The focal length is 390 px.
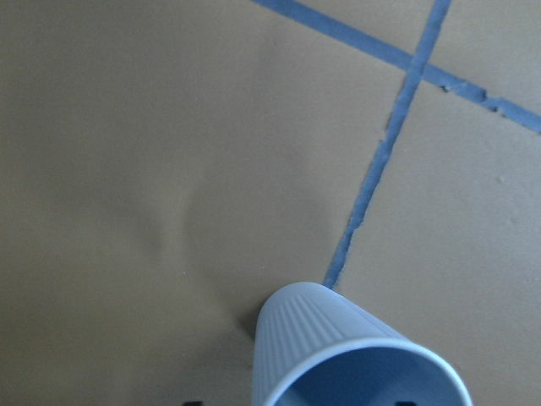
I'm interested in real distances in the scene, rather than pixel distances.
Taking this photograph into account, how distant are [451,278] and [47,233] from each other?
241mm

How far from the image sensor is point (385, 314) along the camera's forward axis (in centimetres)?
24.7

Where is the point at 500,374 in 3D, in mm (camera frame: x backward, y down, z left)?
(-264, 114, -155)

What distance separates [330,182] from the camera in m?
0.232

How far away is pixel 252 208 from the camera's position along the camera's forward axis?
228mm

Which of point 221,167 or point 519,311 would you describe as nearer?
point 221,167

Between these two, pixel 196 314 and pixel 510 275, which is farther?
pixel 510 275

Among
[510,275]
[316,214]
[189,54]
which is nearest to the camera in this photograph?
[189,54]

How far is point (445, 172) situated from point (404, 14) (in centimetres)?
9.6

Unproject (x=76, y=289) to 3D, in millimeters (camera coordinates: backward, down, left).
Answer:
(-219, 47, 108)

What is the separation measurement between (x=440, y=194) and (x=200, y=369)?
18.0 centimetres

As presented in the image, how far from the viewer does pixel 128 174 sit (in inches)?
8.50

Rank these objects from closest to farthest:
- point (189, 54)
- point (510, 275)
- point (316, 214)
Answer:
point (189, 54) < point (316, 214) < point (510, 275)

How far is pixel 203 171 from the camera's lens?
8.71 inches

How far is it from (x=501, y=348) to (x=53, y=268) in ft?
0.931

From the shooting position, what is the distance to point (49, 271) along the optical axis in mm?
216

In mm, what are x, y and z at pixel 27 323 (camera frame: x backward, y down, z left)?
(-217, 66, 135)

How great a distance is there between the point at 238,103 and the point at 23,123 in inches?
4.48

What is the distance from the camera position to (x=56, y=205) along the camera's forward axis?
21.3 centimetres

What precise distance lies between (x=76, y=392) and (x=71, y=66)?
182 millimetres

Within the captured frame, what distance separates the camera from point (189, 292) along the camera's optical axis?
22.8 centimetres

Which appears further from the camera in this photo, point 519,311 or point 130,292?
point 519,311

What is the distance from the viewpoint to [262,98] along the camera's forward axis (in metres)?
0.221
